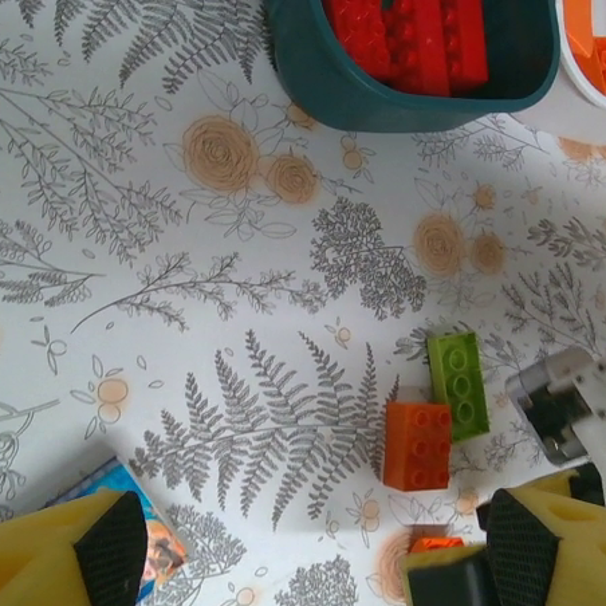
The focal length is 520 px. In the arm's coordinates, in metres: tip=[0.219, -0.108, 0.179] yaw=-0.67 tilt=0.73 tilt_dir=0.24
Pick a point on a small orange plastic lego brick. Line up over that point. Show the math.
Small orange plastic lego brick: pixel (416, 428)
Where the gripper would land: (141, 433)
Error right in the picture ≈ 0.142 m
Error up in the picture ≈ -0.005 m
Picture right, in the arm's axes = (cos(yaw), sin(yaw)) = (cos(-0.67), sin(-0.67)) = (0.784, -0.621)
Picture up, in the arm's axes = (-sin(yaw), cos(yaw)) = (0.621, 0.784)
Move = error right · picture right + error up · picture up = 0.142 · (0.784, -0.621) + (-0.005) · (0.621, 0.784) = (0.108, -0.092) m
New position = tip + move = (0.219, -0.108) + (0.108, -0.092) = (0.327, -0.200) m
Distance to move = √(0.108² + (-0.092)²) = 0.142 m
Lined up to begin with (within 0.02 m)? 0.142 ≥ 0.02, so no
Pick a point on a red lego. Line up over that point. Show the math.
Red lego: pixel (413, 20)
Where the gripper would land: (141, 433)
Error right in the picture ≈ 0.138 m
Error up in the picture ≈ 0.223 m
Picture right, in the arm's axes = (cos(yaw), sin(yaw)) = (cos(-0.67), sin(-0.67)) = (0.784, -0.621)
Picture up, in the arm's axes = (-sin(yaw), cos(yaw)) = (0.621, 0.784)
Move = error right · picture right + error up · picture up = 0.138 · (0.784, -0.621) + 0.223 · (0.621, 0.784) = (0.247, 0.089) m
New position = tip + move = (0.219, -0.108) + (0.247, 0.089) = (0.466, -0.019) m
Distance to move = √(0.247² + 0.089²) = 0.263 m
Lined up to begin with (within 0.02 m)? 0.263 ≥ 0.02, so no
